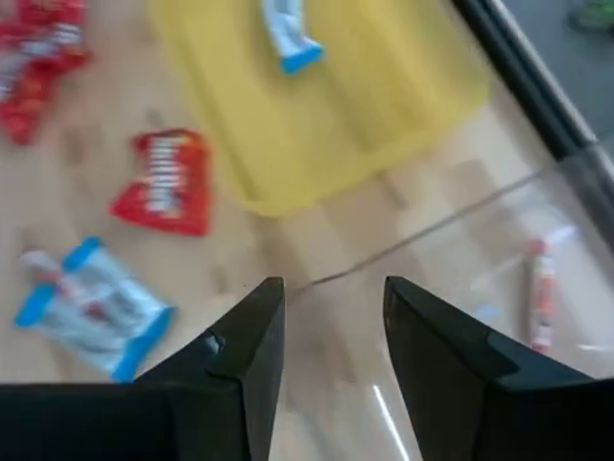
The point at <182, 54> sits 0.348 m from the camera.
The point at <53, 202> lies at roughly 0.315 m from the camera.
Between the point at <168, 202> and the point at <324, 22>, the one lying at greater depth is the point at <324, 22>.
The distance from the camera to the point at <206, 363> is 0.063 m.
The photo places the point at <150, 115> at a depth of 0.334 m.
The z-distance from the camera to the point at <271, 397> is 0.084 m.
